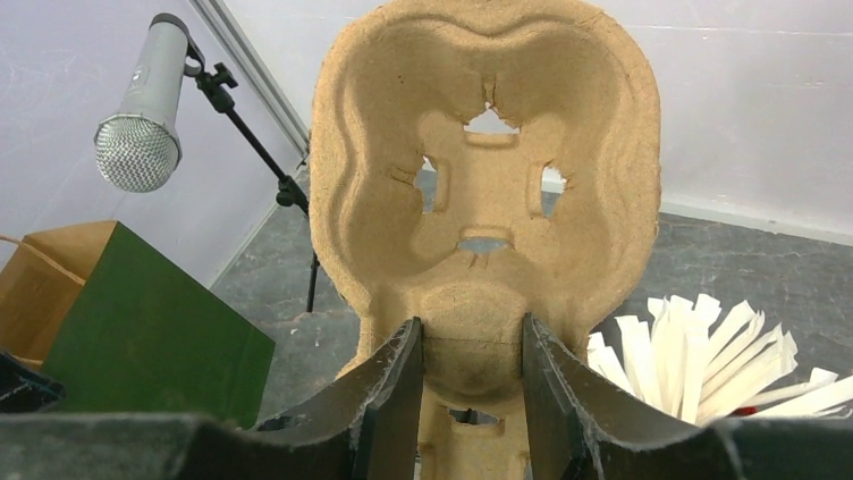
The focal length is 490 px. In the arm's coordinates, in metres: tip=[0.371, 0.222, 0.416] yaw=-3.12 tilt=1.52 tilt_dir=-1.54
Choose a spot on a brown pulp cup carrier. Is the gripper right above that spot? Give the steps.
Brown pulp cup carrier: pixel (432, 59)
Where the gripper would land: (473, 329)
Offset right in the picture ≈ -0.002 m
Offset up in the picture ≈ 0.075 m
Picture right, in the arm's axes = (cos(yaw), sin(yaw)) = (cos(-3.12), sin(-3.12)) = (-1.000, -0.022)
Picture up, in the arm's axes = (-sin(yaw), cos(yaw)) = (0.022, -1.000)
Move = offset right × picture right + offset up × picture up = -0.002 × (-1.000, -0.022) + 0.075 × (0.022, -1.000) = (0.004, -0.075) m
Goal = tip + move = (0.371, 0.222) + (0.004, -0.075) = (0.375, 0.147) m
Distance to move = √(0.004² + (-0.075)²) = 0.075 m
Lined up (within 0.02 m)? 0.075 ≥ 0.02, so no
